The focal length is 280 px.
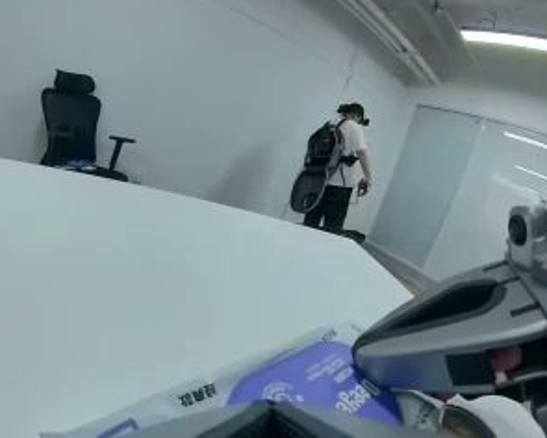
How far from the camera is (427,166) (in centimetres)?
403.5

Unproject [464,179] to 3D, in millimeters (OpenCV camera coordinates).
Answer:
(2695, -644, 3573)

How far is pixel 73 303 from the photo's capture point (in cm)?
16.7

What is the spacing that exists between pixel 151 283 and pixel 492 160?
14.581 ft

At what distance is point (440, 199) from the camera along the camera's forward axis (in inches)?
150.07

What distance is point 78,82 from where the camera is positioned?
184.5 centimetres

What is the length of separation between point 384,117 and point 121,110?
145.25 inches

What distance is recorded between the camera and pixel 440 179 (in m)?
3.846

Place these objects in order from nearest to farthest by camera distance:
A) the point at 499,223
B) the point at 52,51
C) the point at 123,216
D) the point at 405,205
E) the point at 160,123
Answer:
the point at 123,216 → the point at 52,51 → the point at 160,123 → the point at 499,223 → the point at 405,205

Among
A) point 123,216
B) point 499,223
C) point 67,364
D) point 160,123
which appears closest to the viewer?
point 67,364

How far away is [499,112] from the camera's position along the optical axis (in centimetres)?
325.4

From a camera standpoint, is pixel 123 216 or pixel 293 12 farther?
pixel 293 12

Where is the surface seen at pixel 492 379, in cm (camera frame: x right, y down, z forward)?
(9.5, 6.5, 8.9)

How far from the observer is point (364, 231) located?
4768 millimetres

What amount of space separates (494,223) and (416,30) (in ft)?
9.899

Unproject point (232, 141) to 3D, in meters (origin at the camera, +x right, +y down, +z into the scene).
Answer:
(-0.429, -0.825, 2.969)

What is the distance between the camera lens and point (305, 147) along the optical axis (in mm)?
3540

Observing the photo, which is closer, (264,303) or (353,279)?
(264,303)

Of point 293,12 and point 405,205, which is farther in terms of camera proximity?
point 405,205

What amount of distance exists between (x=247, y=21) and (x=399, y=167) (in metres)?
3.129

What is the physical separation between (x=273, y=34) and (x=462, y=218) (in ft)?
10.923

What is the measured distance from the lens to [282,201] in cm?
367.8

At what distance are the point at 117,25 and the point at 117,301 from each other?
2.698m
